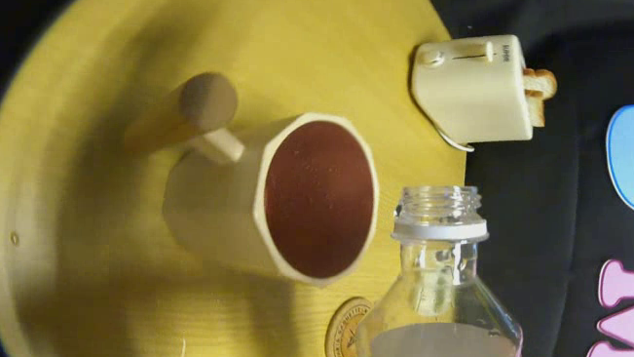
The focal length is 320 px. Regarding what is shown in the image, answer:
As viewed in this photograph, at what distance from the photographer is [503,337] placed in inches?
2.93

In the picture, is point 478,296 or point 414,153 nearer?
point 478,296

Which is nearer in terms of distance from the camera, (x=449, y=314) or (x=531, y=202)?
(x=449, y=314)

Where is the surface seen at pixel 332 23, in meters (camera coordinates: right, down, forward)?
(-0.002, -0.199, 0.325)

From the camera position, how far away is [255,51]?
24.6 centimetres

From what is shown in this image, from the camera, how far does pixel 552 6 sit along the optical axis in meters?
0.65

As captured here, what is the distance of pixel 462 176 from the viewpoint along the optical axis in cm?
60.3

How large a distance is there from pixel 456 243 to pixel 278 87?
0.732 feet

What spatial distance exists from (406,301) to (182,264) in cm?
15.1

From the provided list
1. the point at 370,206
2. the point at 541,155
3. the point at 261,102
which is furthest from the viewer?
the point at 541,155

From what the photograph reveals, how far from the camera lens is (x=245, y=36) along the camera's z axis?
0.779 feet

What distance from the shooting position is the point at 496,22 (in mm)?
768

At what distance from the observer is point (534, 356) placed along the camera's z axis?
447 mm

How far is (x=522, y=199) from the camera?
1.880 ft

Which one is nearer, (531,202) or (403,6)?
(403,6)

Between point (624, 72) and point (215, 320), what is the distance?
96.5cm

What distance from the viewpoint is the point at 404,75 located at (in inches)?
17.88

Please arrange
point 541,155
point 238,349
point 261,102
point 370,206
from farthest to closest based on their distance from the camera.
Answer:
point 541,155 → point 261,102 → point 238,349 → point 370,206

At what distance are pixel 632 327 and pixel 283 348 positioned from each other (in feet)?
2.21

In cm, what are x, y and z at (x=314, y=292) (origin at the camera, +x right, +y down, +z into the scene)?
(-0.7, 10.9, 26.2)

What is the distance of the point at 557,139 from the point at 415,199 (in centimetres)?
68.5

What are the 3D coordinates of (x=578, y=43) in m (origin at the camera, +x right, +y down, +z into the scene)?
(0.645, -0.492, 0.600)

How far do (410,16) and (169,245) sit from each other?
53.9 cm
